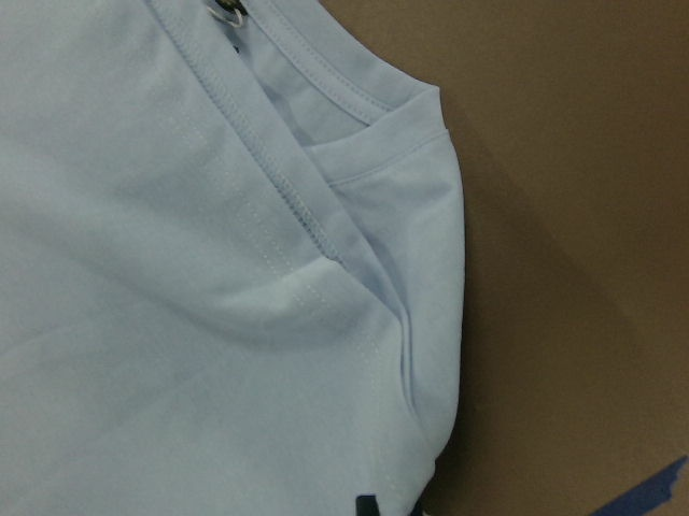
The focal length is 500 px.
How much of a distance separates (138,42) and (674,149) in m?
0.22

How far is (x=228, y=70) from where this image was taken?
208mm

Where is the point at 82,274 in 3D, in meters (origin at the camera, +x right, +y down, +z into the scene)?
(-0.113, 0.008, 0.213)

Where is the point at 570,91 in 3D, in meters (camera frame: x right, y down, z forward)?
(0.086, -0.063, 0.190)

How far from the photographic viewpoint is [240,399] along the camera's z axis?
201 millimetres

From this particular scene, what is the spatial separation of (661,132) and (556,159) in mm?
39

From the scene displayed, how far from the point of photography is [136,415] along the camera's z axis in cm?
20.9

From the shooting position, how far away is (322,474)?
18.7 centimetres

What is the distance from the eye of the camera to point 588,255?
188 millimetres

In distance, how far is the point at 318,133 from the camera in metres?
0.20

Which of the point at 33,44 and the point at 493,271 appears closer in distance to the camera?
the point at 493,271

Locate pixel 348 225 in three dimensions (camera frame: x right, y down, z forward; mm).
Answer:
(1, -12, 196)

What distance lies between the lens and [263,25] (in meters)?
0.21

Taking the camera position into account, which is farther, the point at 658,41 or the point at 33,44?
the point at 33,44

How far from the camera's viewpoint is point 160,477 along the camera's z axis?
0.20 m

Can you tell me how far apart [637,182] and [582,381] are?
7.7 centimetres

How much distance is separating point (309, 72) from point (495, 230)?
98 millimetres

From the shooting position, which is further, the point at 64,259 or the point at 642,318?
the point at 64,259

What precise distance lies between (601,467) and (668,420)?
3.0cm

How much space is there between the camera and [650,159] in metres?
0.19

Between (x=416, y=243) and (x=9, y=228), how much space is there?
0.581ft
